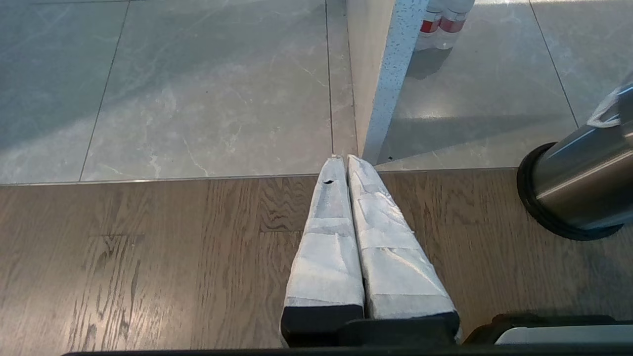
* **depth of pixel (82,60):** 92.5 cm
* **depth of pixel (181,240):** 71.3 cm
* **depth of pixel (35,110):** 86.1 cm
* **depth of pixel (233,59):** 91.3 cm
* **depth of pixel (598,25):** 91.4 cm
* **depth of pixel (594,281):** 66.1 cm
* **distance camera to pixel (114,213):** 74.1 cm
